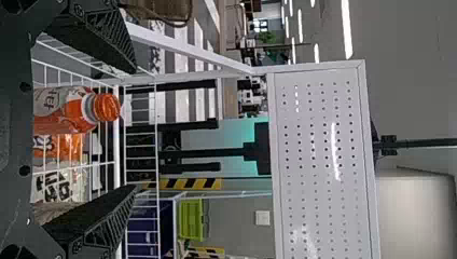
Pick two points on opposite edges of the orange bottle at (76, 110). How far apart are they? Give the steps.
True size ≈ 6.0 cm
Edge pixels: (75, 86), (77, 132)
Size in the image = sqrt((77 - 75)^2 + (132 - 86)^2) = 46 px
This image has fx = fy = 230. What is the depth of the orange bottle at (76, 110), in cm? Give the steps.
Depth = focal length * true size / size in the image = 230 * 6.0 / 46 = 30.0 cm
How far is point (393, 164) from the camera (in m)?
2.422
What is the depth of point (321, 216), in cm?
44.7
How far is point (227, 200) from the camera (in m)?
2.113
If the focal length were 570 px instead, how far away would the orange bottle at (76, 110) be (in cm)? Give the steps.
Depth = focal length * true size / size in the image = 570 * 6.0 / 46 = 74.3 cm
